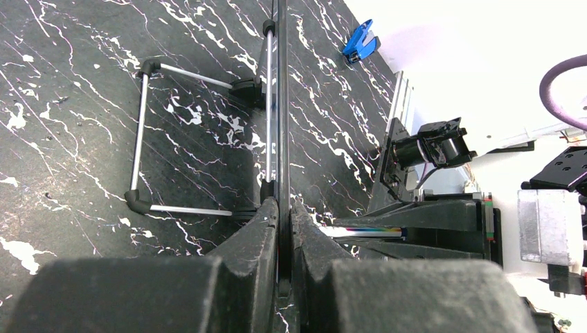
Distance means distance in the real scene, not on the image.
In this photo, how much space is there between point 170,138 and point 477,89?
78.7 centimetres

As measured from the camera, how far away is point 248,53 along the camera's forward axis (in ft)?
1.369

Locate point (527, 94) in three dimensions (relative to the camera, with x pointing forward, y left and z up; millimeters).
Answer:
(738, -599, 187)

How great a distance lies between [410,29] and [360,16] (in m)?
0.122

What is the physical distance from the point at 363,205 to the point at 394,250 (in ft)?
0.863

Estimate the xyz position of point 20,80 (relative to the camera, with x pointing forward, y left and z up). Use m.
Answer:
(0.231, 0.210, 0.069)

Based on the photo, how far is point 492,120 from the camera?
502 mm

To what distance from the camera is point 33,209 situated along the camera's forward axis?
21.7 centimetres

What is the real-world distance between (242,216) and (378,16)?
2.055 feet

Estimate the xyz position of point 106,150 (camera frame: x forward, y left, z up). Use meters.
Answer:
(0.261, 0.160, 0.017)

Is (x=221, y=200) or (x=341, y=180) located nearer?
(x=221, y=200)

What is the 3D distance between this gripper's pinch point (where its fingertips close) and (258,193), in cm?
21.8

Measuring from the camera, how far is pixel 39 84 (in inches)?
9.41

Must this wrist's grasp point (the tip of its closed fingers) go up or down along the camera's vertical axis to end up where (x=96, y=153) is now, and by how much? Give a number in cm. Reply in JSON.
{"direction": "up", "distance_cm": 3.1}

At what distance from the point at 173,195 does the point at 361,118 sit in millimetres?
415

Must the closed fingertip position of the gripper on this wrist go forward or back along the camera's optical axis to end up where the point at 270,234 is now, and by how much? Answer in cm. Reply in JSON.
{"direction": "back", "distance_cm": 5.3}

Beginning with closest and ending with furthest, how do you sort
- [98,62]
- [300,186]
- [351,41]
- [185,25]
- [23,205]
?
[23,205] → [98,62] → [185,25] → [300,186] → [351,41]

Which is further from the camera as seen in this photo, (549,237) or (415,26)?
(415,26)

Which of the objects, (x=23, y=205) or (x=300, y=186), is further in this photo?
(x=300, y=186)

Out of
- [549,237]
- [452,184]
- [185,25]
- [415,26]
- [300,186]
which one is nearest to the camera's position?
[549,237]

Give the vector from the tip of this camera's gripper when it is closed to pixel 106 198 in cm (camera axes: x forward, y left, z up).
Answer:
(10.2, 15.1, -0.6)

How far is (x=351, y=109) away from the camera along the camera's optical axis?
0.571 metres

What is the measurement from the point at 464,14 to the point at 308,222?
2.488 feet

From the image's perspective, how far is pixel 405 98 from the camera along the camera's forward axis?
0.774 m

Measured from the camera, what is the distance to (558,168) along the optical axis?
283 mm

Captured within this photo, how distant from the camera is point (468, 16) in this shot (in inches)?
25.64

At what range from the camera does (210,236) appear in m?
0.307
